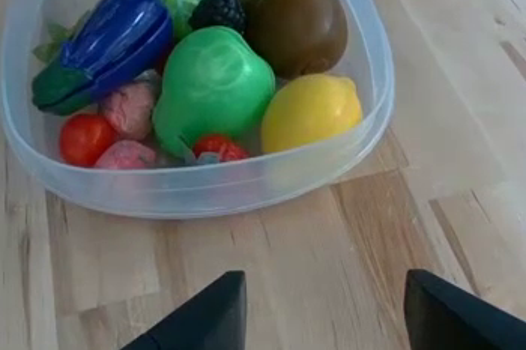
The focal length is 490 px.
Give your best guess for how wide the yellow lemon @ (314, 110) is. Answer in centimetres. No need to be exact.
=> 3 centimeters.
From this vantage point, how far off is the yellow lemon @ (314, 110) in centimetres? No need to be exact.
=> 21 centimeters.
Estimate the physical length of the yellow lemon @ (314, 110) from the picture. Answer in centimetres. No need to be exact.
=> 4 centimeters.
